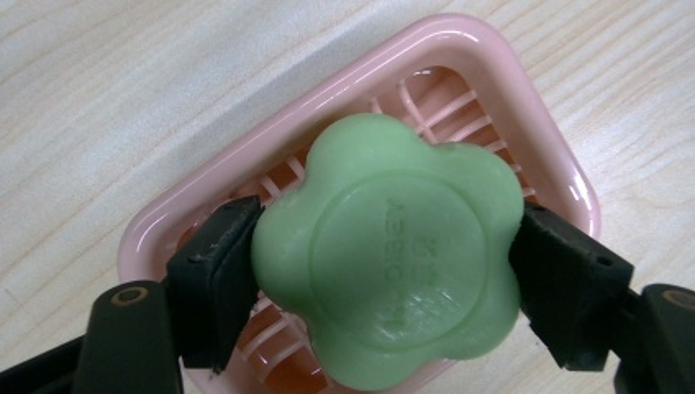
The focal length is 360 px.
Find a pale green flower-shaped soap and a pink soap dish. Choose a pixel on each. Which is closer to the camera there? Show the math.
Pale green flower-shaped soap: pixel (382, 242), depth ≈ 7.3 cm
Pink soap dish: pixel (443, 77), depth ≈ 11.7 cm
Comparison: 7.3 < 11.7
Closer to the camera: pale green flower-shaped soap
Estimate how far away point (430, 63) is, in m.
0.102
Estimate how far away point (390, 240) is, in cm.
7.3
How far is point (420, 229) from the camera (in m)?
0.073
